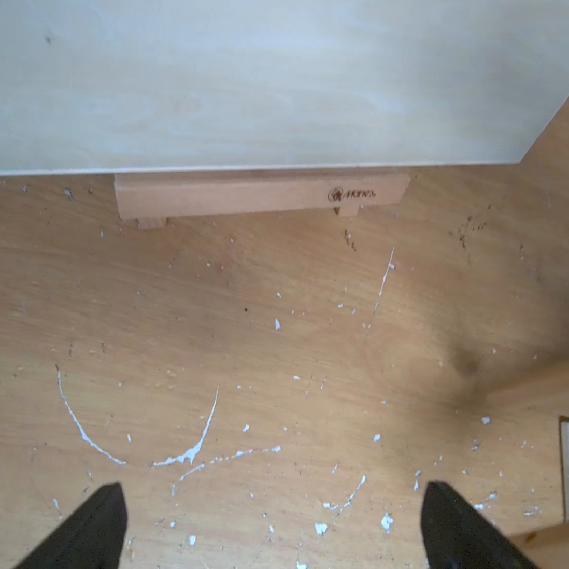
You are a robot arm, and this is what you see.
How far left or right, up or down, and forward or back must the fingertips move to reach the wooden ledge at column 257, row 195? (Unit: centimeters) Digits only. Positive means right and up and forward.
[-0.5, +4.7, +15.7]

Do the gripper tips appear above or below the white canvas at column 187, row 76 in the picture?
below

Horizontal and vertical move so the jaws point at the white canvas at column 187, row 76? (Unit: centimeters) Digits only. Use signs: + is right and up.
[-3.8, +10.4]

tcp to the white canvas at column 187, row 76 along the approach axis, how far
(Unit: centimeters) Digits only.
13.6

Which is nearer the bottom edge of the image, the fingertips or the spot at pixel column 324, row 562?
the spot at pixel column 324, row 562

